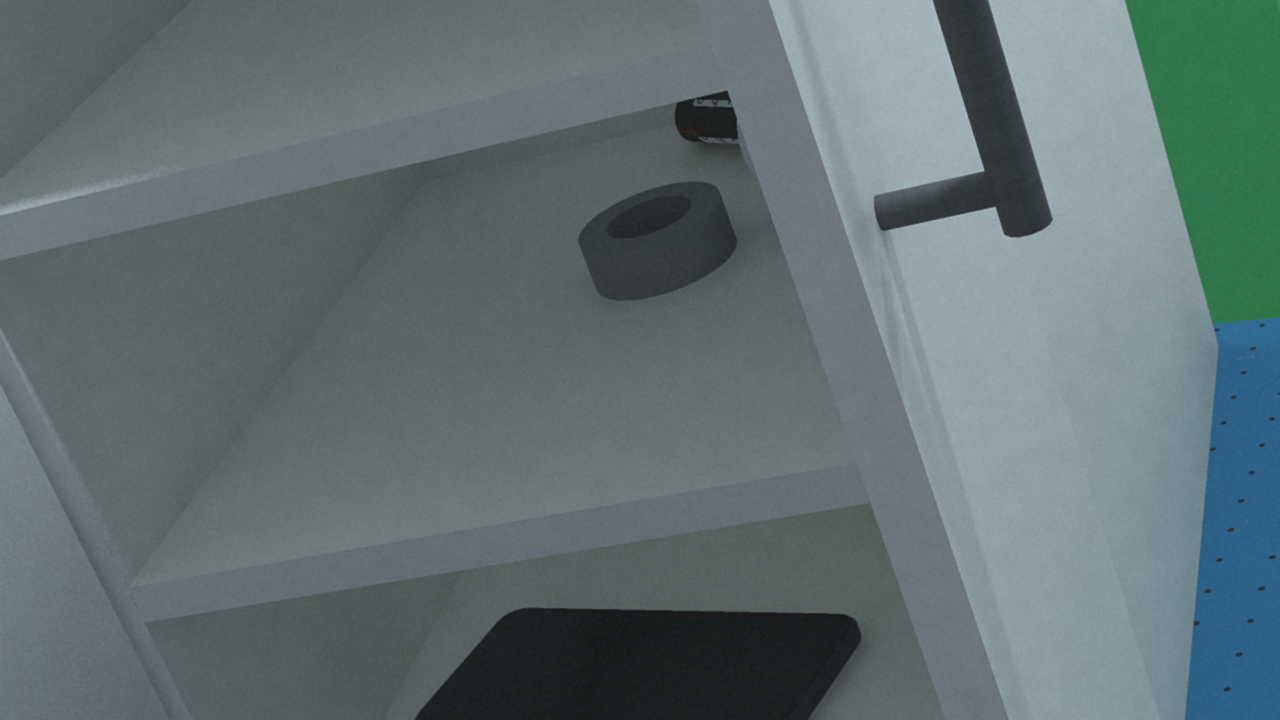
the spot at 247,272–the spot at 1213,498 distance (centimetres) = 36.4
depth reading for the spot at 971,78 (centimetres) = 50.8
the spot at 343,602 depth (from camera) (centimetres) = 93.2
viewer distance to the spot at 1213,498 (centimetres) = 91.1
